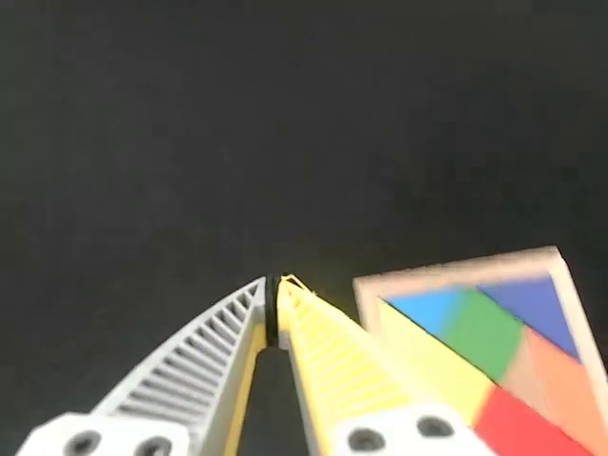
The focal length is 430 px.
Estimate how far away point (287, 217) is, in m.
0.249
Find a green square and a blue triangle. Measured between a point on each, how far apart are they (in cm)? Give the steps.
Green square: at (484, 332), depth ≈ 23.6 cm
Blue triangle: at (530, 299), depth ≈ 24.1 cm
Gap in the image plane ≈ 3.2 cm
Depth gap = 24.1 − 23.6 = 0.5 cm
Distance = √(gap in the image plane² + depth gap²) = √(3.2² + 0.5²) = 3.2 cm
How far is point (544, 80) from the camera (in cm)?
27.9
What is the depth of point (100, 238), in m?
0.241
